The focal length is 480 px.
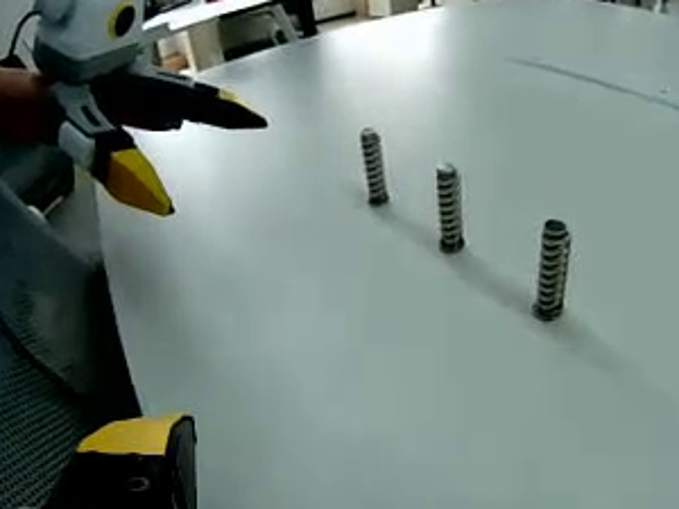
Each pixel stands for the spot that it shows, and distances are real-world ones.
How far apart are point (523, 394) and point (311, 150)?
1.056 feet

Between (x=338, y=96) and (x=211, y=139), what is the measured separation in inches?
6.45

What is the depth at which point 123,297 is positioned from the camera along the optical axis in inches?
12.82

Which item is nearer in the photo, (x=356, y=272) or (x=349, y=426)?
(x=349, y=426)

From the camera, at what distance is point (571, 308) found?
0.241m

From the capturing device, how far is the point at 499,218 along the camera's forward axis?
1.047ft

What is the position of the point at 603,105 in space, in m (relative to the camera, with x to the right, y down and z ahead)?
(0.278, -0.159, 0.440)

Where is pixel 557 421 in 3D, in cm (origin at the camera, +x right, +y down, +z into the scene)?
(9.4, 7.8, 19.1)

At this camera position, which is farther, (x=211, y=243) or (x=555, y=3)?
(x=555, y=3)

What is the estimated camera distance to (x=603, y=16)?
31.54 inches

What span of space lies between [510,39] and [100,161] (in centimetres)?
68.0

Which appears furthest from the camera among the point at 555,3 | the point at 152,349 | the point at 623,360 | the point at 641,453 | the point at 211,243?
the point at 555,3

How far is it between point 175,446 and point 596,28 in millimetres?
923

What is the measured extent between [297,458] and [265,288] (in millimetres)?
125

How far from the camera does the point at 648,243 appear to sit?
26.4cm

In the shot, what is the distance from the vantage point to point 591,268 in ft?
0.854

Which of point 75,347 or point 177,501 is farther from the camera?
point 75,347

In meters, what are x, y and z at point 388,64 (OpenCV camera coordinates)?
(0.063, -0.271, 0.649)

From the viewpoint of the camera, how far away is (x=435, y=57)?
64.6cm

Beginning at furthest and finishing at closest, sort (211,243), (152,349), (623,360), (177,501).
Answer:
(211,243), (152,349), (623,360), (177,501)

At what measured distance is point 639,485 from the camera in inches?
6.09

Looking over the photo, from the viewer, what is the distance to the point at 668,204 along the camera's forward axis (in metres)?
0.289

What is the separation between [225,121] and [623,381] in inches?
12.59
